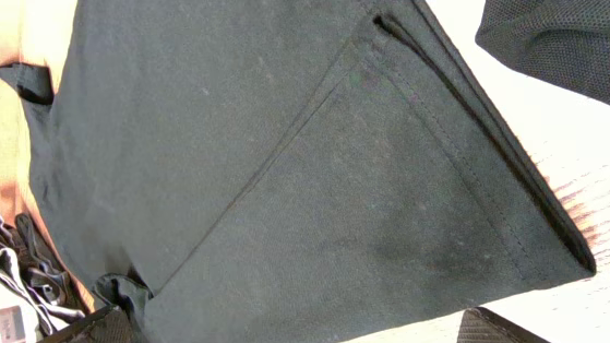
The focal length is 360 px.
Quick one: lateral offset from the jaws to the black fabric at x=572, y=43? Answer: Right: 9.0 cm
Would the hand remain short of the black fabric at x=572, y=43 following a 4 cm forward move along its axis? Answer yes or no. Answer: Yes
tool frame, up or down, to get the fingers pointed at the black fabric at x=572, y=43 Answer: Up
